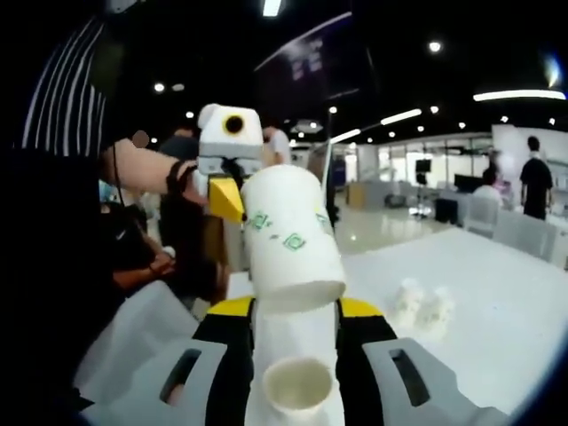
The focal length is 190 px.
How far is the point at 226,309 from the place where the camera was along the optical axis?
0.087 metres

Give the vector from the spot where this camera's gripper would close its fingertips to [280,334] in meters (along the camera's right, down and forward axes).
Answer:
(-0.038, 0.177, 0.189)

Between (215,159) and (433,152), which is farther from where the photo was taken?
(433,152)

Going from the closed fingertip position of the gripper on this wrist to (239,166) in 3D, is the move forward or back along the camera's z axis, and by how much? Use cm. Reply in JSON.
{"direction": "forward", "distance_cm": 8.5}

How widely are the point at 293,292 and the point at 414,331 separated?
35.1 cm

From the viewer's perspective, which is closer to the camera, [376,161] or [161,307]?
[161,307]

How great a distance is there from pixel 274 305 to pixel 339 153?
6.012 meters

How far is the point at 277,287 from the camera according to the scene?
0.304 ft

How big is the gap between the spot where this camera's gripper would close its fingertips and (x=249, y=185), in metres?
0.090

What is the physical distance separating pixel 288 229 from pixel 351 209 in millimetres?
5473

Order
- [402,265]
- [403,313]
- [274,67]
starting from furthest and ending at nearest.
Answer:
[274,67]
[402,265]
[403,313]

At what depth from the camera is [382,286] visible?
447 millimetres

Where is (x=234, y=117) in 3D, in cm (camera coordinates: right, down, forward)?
(-7.1, -11.6, 19.4)

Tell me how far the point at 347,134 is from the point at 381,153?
1.220 meters

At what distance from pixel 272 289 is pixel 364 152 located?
589.1 cm

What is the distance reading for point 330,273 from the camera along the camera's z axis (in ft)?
0.316

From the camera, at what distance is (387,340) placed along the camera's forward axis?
60mm

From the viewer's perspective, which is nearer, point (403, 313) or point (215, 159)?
point (215, 159)

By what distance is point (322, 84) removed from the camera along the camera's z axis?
0.493 m

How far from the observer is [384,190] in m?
4.937

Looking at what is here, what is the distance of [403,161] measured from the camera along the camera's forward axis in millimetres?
4714

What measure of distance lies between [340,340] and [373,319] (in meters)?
0.020

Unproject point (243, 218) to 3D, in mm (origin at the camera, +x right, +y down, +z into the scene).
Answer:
(-36, 2, 130)

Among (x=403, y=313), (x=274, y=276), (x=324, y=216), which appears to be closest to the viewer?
(x=274, y=276)

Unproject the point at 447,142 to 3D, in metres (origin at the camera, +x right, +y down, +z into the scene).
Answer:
(4.338, -2.069, 3.692)

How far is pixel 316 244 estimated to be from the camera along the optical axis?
4.07 inches

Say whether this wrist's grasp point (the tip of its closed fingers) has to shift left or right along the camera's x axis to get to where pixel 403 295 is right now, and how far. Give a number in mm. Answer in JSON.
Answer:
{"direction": "right", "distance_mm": 198}
